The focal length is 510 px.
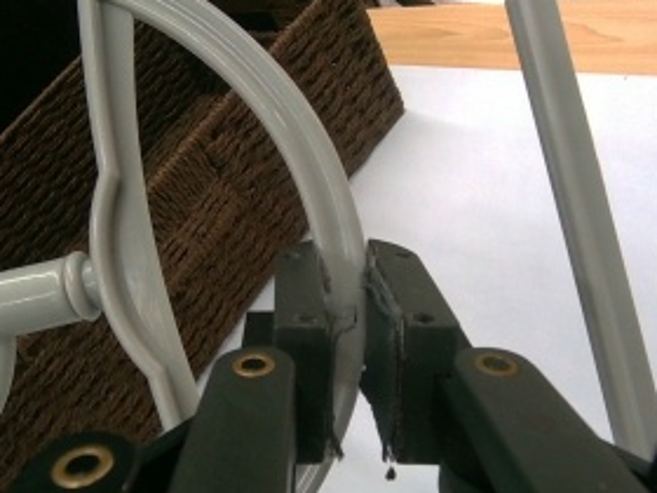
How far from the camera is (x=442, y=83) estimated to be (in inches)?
15.34

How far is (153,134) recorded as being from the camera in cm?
52.1

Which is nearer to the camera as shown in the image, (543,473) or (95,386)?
(543,473)

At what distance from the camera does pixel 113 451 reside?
0.057m

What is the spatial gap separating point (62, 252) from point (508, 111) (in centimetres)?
41.6

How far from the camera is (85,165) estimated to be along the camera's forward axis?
47.5cm

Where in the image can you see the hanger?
(324, 167)

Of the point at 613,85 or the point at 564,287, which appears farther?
the point at 613,85

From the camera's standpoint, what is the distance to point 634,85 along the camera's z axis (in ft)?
1.022

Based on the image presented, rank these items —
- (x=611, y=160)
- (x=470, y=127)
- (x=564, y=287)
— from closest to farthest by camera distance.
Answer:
(x=564, y=287), (x=611, y=160), (x=470, y=127)

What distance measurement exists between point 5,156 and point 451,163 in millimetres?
372

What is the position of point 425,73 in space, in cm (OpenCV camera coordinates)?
(7.5, -13.5, 40.5)

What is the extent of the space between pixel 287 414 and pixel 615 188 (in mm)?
274

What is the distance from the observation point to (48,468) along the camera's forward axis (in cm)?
5.4

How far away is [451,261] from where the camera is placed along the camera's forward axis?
30.0 centimetres

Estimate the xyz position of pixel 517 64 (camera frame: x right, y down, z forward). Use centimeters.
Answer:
(14.2, -13.7, 39.5)

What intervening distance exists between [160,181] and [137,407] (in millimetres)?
138

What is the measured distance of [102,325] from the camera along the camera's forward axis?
26.7 centimetres
